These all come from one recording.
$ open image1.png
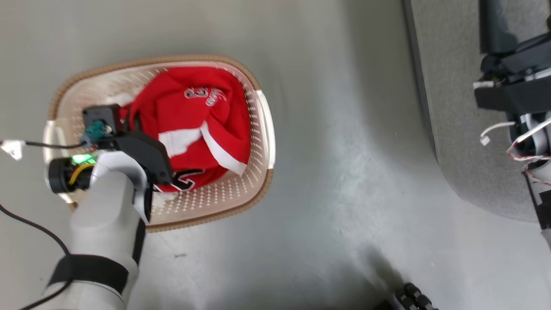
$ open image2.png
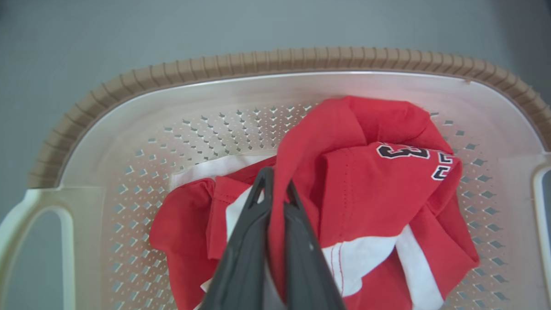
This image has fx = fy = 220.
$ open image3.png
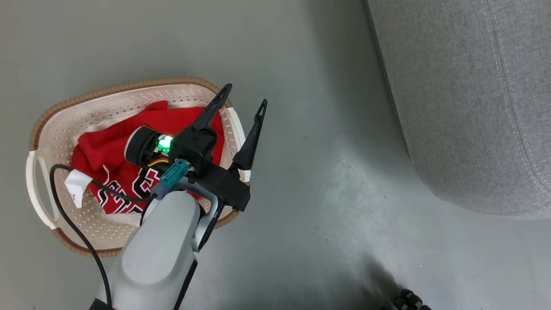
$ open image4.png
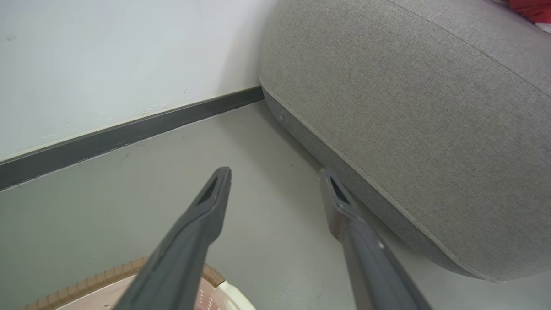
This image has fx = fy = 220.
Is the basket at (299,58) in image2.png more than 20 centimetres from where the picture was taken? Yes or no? No.
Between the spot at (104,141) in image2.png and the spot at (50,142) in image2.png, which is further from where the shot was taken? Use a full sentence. Of the spot at (50,142) in image2.png and the spot at (104,141) in image2.png, the more distant from the viewpoint is the spot at (104,141) in image2.png.
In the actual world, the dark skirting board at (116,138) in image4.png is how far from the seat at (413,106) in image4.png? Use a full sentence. The seat at (413,106) in image4.png lies at a distance from the dark skirting board at (116,138) in image4.png of about 48.8 centimetres.
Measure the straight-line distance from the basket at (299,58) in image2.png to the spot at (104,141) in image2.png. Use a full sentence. The segment joining the basket at (299,58) in image2.png and the spot at (104,141) in image2.png has a length of 13.8 centimetres.
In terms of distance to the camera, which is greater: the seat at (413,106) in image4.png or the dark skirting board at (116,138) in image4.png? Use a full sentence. Of the seat at (413,106) in image4.png and the dark skirting board at (116,138) in image4.png, the one sitting further away is the dark skirting board.
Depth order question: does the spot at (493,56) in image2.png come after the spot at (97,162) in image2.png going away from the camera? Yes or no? Yes.
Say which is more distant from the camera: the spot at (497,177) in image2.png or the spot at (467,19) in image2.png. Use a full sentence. Comparing the spot at (497,177) in image2.png with the spot at (467,19) in image2.png, the object at greater depth is the spot at (467,19) in image2.png.
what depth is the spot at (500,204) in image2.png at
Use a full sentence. The camera depth at the spot at (500,204) in image2.png is 14.7 centimetres.
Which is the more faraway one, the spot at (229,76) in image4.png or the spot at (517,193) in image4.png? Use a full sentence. As for the spot at (229,76) in image4.png and the spot at (517,193) in image4.png, the farther away is the spot at (229,76) in image4.png.
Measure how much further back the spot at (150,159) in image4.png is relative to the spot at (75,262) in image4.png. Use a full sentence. The front-to-back separation from the spot at (75,262) in image4.png back to the spot at (150,159) in image4.png is 13.4 centimetres.
